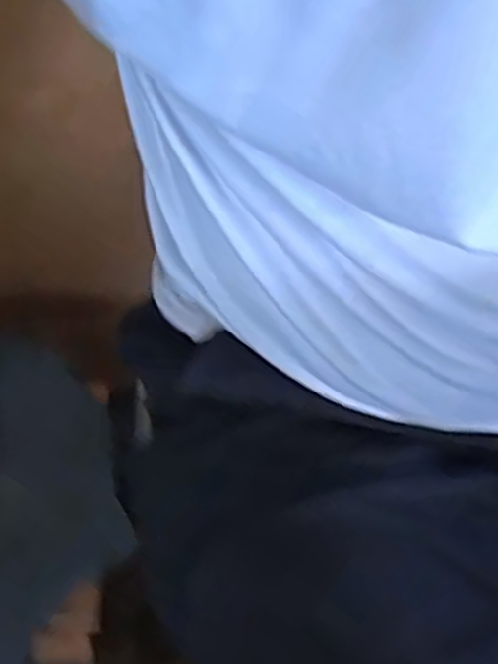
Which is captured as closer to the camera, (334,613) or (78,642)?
(334,613)

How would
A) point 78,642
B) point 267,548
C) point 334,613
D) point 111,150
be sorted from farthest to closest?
point 111,150
point 78,642
point 267,548
point 334,613

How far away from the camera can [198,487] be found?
415 mm

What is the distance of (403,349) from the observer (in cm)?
33.4

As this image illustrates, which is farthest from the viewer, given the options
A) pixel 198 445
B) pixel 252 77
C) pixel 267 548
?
pixel 198 445

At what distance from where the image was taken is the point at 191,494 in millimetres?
416

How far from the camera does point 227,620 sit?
361mm

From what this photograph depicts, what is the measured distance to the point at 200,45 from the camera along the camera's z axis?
22.2 cm

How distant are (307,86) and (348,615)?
8.52 inches

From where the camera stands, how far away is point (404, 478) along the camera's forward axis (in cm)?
37.8

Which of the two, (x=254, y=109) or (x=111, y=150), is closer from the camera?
(x=254, y=109)

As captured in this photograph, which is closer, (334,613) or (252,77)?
(252,77)

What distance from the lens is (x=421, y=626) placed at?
332 millimetres

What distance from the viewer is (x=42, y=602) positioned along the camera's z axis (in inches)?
24.16

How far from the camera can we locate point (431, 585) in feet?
1.138

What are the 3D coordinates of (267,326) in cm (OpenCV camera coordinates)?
(0.8, -0.2, 36.7)

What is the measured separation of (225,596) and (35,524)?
1.092 ft

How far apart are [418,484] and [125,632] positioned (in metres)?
0.518

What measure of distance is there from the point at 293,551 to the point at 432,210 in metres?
0.177

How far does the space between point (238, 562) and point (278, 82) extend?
0.234m

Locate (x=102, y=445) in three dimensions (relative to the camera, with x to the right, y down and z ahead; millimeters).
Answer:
(-134, 104, 706)

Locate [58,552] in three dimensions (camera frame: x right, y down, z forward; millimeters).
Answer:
(-161, 187, 641)

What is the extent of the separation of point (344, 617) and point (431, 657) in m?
0.039
